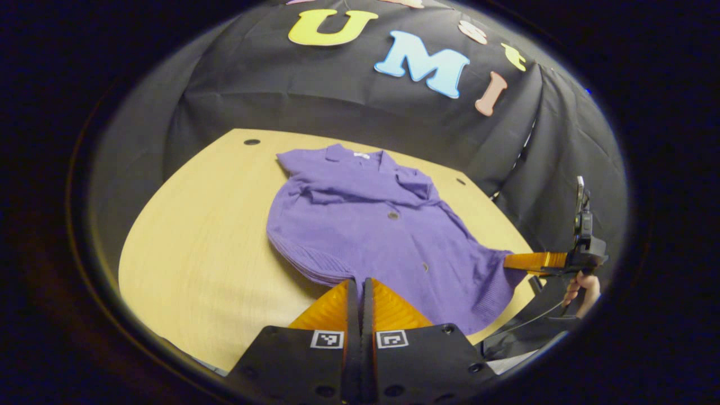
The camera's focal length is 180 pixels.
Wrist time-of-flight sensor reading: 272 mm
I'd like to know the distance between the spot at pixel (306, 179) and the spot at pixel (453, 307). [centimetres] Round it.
38

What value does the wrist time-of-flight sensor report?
272 mm

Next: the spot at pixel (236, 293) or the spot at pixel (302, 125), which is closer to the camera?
spot at pixel (236, 293)

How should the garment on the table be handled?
It should be grasped gently by its edges and moved slowly so that the fabric does not stretch or crease.

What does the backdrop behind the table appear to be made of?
The backdrop appears to be made of black fabric.

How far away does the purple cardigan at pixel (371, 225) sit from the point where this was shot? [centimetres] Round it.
33

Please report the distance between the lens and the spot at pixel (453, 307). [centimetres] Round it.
21

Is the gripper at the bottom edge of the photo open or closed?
The gripper appears to be closed, as its two fingers are together.

